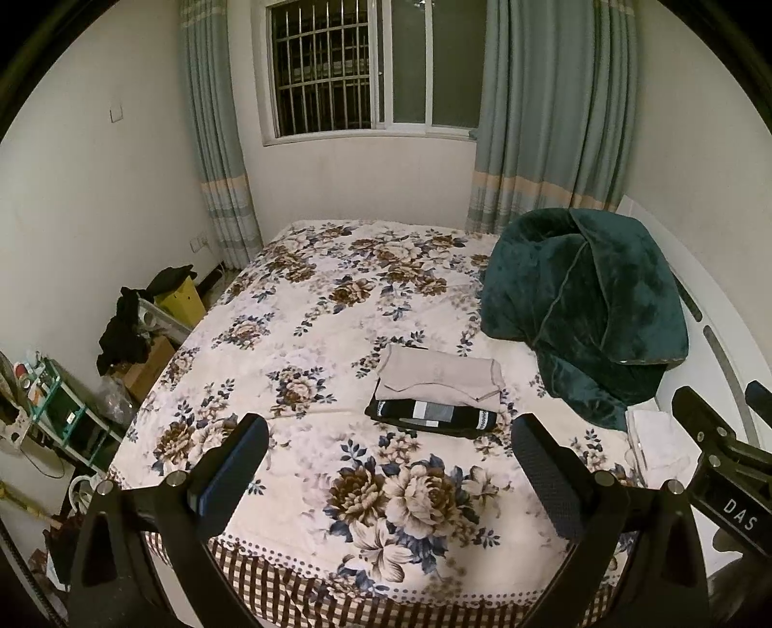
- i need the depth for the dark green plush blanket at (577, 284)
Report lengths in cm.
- 82.5 cm
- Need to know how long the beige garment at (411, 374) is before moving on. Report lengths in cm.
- 32.0 cm
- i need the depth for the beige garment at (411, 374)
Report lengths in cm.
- 72.8 cm
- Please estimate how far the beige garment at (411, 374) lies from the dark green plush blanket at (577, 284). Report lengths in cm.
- 62.8 cm
